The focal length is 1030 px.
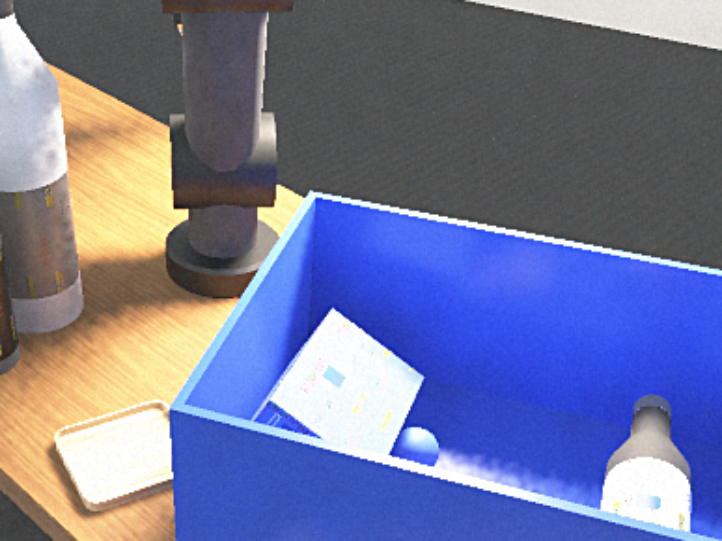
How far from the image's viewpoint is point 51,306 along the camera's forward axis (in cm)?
96.5

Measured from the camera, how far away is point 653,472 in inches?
29.07

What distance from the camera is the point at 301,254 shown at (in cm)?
87.8

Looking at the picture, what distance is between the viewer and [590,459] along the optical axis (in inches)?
34.81

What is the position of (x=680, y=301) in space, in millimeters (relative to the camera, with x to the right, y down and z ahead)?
(252, 26, 848)

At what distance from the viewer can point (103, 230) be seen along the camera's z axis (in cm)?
113.6

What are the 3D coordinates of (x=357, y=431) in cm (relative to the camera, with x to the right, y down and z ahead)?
(-0.3, 12.0, 76.0)

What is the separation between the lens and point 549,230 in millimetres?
2604

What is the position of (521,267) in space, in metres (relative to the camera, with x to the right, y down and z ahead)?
(0.131, -0.001, 0.869)

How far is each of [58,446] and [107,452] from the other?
0.133ft

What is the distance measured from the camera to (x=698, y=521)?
32.85 inches

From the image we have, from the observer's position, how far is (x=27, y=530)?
1666 mm

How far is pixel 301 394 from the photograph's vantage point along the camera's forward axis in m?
0.754
